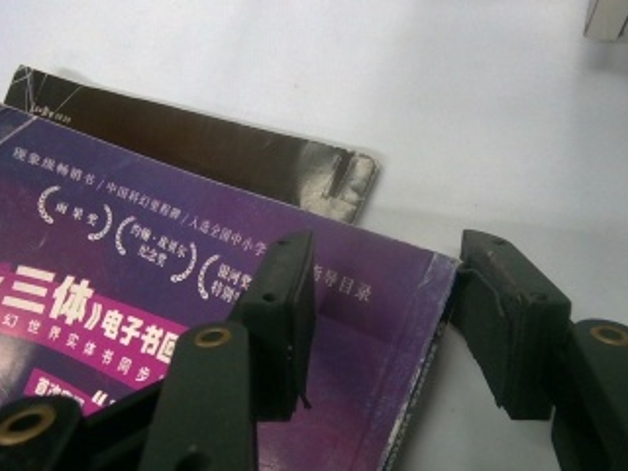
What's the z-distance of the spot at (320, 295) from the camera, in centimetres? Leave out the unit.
10.4
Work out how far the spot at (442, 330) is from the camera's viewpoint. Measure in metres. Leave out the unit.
0.090
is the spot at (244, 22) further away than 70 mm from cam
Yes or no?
Yes.
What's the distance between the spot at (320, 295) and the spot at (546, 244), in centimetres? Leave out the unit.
5.6
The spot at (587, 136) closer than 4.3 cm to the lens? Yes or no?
No.
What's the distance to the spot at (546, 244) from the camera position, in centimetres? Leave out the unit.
9.9
